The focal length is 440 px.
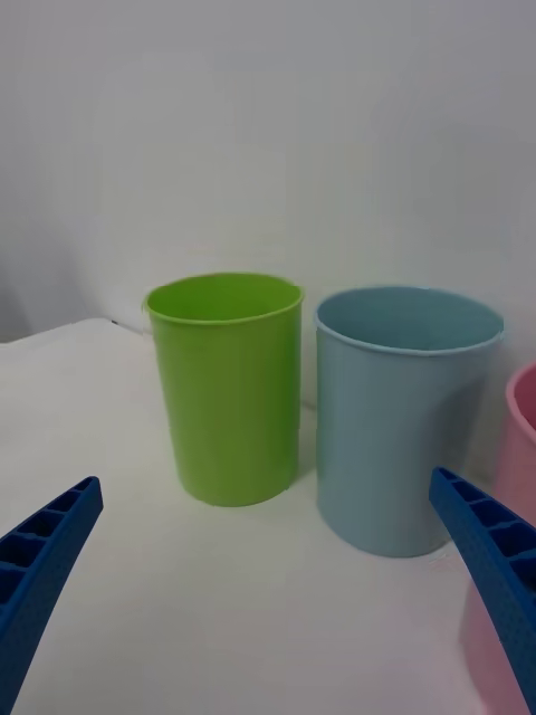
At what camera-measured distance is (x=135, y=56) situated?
2.185ft

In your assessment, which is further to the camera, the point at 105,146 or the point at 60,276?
the point at 60,276

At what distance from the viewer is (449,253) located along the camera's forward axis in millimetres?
457

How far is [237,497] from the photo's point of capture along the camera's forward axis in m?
0.480

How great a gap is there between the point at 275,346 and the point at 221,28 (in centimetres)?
43.3

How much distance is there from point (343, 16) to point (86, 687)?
64.9cm

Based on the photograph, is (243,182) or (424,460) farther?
(243,182)

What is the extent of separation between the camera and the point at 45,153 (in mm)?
963

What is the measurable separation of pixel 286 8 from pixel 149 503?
576mm

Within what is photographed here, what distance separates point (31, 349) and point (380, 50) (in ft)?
2.632

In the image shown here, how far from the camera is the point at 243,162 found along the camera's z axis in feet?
1.962

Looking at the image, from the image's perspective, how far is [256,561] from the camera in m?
0.420

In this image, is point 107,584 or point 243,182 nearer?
point 107,584

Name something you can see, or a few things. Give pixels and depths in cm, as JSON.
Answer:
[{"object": "light blue bin", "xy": [398, 448], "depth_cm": 35.9}]

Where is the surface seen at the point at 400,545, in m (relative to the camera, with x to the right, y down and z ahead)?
(0.129, 0.174, 0.411)

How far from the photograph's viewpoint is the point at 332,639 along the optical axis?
35.0 cm

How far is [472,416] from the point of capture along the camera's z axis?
14.09 inches

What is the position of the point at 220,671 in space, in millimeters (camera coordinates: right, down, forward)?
(-33, 237, 331)
